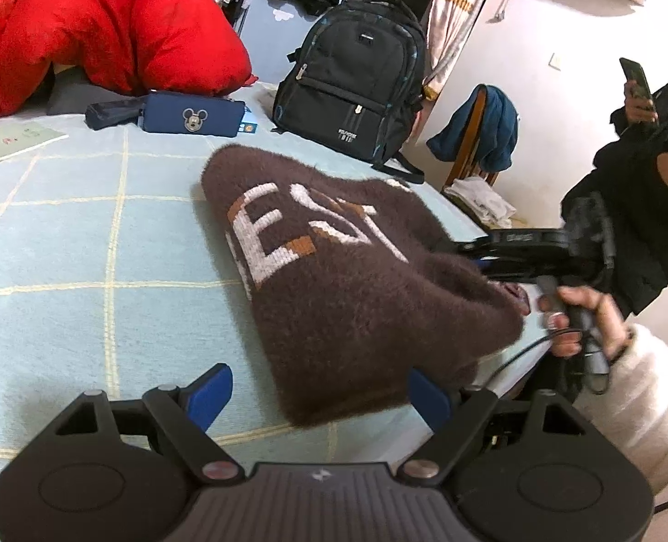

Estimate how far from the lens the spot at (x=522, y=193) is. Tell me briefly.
Depth: 1.508 metres.

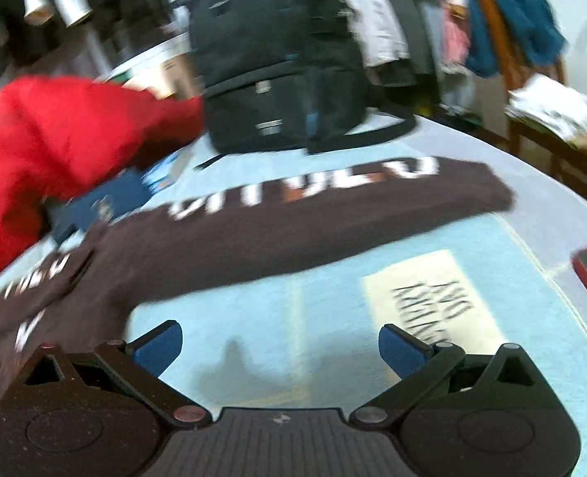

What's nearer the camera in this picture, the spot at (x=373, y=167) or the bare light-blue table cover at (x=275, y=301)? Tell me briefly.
The closer one is the bare light-blue table cover at (x=275, y=301).

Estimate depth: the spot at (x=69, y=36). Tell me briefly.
1.559 metres.

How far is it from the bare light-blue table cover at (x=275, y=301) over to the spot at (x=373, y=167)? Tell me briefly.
It comes to 0.187 metres.

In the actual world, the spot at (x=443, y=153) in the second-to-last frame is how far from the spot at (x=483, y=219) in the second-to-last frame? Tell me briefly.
approx 0.348 metres

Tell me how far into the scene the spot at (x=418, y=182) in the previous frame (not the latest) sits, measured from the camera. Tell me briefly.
About 0.833 metres from the camera.

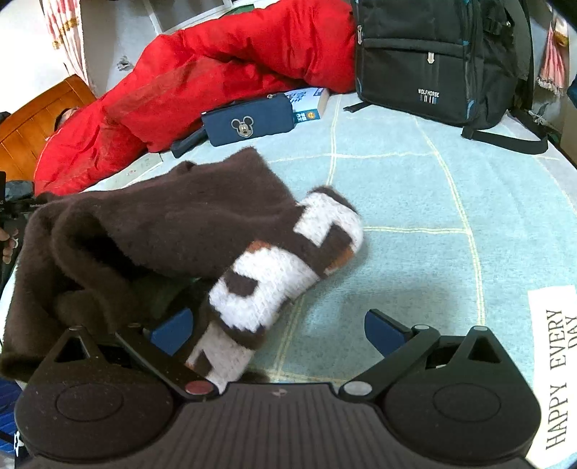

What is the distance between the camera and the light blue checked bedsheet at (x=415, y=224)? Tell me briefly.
Looks like 0.240 metres.

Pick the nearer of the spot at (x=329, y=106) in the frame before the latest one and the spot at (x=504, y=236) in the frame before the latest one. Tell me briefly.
Pretty sure it's the spot at (x=504, y=236) in the frame before the latest one.

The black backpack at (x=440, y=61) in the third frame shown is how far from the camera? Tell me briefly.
Roughly 0.304 metres.

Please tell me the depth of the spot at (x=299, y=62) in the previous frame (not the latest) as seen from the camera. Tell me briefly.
Estimated at 0.434 metres.

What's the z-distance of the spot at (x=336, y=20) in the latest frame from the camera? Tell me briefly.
Somewhere near 0.406 metres.

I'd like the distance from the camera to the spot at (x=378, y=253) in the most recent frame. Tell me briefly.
0.229 metres from the camera.

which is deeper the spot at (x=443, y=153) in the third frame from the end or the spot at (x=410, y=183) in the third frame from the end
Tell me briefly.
the spot at (x=443, y=153) in the third frame from the end

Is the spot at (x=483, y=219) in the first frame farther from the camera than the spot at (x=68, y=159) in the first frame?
yes

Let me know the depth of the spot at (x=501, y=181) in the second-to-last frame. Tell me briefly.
I'd estimate 0.250 metres.

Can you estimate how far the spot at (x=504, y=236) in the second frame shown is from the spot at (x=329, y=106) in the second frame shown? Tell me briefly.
Approximately 0.350 metres.

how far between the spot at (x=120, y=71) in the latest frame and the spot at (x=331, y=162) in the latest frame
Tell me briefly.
Just about 2.219 metres.

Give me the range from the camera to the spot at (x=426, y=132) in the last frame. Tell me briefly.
That's 0.355 metres.

